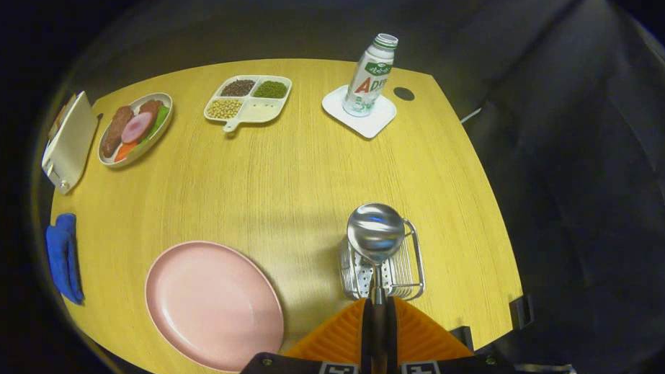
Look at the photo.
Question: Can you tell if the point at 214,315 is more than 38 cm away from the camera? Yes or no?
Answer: No.

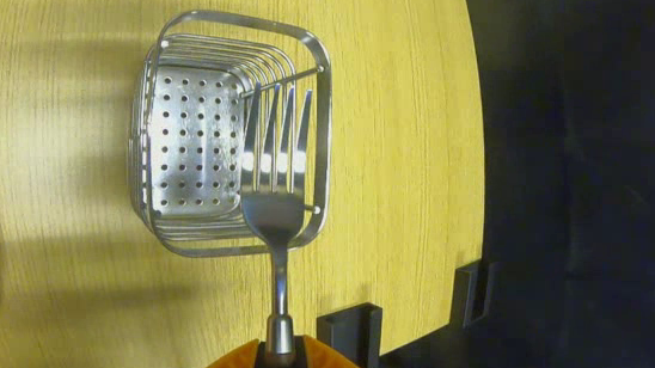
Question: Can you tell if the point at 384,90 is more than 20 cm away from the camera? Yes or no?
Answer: Yes.

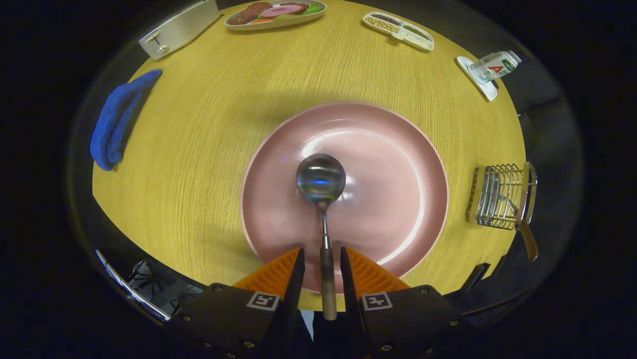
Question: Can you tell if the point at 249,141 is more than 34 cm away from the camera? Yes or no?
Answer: No.

